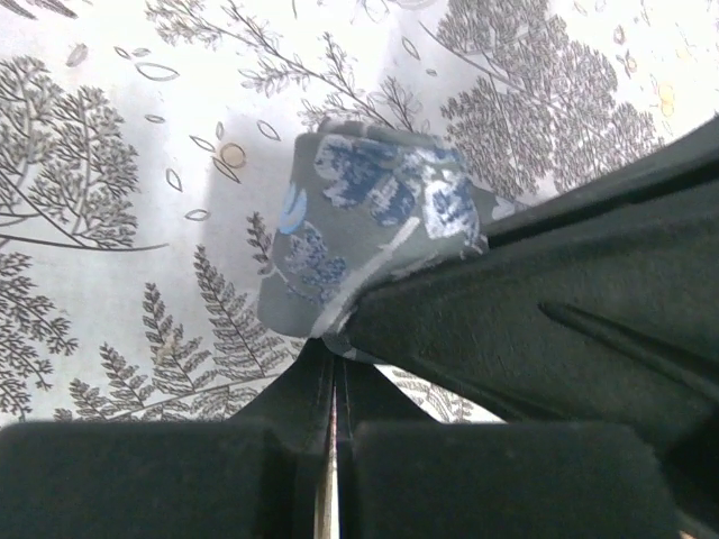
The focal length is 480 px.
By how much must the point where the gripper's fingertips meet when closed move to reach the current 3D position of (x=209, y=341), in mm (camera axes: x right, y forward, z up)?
(-39, -5, -1)

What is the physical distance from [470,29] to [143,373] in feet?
0.547

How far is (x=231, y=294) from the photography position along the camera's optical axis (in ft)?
0.483

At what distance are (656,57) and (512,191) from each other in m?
0.108

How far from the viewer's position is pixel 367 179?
84mm

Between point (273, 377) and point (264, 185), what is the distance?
0.061m

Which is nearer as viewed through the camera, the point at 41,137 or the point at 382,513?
the point at 382,513

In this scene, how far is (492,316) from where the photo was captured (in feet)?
0.278

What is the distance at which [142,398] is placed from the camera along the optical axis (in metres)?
0.136

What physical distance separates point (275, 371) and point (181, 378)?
0.028 metres

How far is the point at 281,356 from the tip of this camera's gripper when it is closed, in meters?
0.020

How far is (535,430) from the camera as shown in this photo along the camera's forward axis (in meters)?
0.034

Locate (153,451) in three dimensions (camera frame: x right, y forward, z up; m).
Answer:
(-0.014, 0.032, -0.012)

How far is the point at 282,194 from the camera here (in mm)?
154

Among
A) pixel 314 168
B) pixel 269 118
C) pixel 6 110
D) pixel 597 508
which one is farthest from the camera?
pixel 269 118

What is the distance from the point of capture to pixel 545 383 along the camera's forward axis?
8.9cm

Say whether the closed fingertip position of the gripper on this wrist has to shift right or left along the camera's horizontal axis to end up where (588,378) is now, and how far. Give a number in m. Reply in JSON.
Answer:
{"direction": "right", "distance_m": 0.047}

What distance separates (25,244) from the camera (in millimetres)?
126

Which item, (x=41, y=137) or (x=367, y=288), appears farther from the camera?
(x=41, y=137)

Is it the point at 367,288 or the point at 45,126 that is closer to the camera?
the point at 367,288

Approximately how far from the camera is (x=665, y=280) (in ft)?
0.252

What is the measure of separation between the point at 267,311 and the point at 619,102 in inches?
7.62

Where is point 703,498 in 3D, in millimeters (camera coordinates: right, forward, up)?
(61, 86, -40)

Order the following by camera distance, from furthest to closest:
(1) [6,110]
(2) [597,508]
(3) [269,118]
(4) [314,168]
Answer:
(3) [269,118], (1) [6,110], (4) [314,168], (2) [597,508]

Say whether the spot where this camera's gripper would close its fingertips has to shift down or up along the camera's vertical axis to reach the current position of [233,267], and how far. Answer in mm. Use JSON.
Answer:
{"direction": "up", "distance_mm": 21}

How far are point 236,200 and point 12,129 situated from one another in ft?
0.201

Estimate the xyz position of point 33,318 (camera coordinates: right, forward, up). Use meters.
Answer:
(-0.088, 0.126, -0.013)
